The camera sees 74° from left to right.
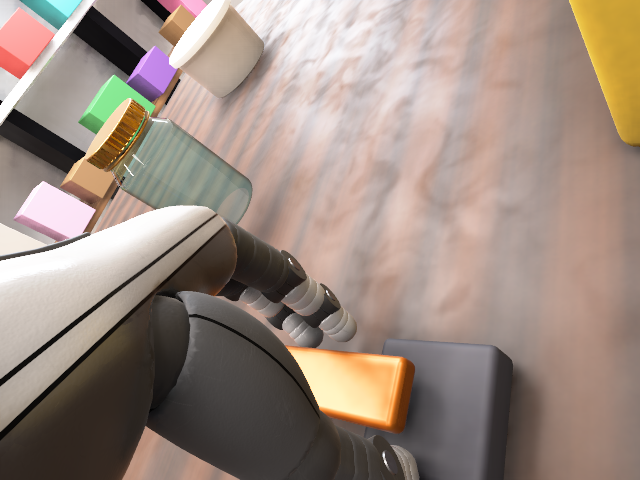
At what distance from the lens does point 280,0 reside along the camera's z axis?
63.6 centimetres

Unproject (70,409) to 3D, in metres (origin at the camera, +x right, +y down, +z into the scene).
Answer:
(-0.033, 0.022, 0.056)

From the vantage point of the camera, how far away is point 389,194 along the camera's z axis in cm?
25.7

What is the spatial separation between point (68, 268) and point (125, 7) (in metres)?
2.737

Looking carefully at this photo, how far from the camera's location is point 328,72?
399 millimetres

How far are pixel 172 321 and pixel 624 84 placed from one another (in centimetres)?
16.0

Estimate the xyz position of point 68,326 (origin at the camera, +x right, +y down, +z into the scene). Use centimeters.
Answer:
(-3.7, 1.3, 6.3)

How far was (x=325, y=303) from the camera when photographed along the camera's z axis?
0.182 meters

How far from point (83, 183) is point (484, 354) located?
5.872 feet

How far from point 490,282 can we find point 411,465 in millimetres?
84

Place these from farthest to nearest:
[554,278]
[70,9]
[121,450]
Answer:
[70,9] > [554,278] > [121,450]

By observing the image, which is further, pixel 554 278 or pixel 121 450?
pixel 554 278

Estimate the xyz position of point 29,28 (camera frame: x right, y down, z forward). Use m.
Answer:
(-1.064, -0.774, 1.562)

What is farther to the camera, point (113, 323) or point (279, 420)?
point (279, 420)

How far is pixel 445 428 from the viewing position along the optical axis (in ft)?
0.487

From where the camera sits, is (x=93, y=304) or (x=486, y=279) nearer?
(x=93, y=304)

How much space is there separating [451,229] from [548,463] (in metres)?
0.108

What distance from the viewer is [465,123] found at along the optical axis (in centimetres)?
24.3

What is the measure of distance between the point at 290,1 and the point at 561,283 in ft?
1.884

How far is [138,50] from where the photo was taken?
2.115 m

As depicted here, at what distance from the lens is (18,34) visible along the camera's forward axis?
1535 mm

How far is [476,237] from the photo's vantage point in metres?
0.201

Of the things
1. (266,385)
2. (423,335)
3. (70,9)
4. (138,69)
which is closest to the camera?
(266,385)
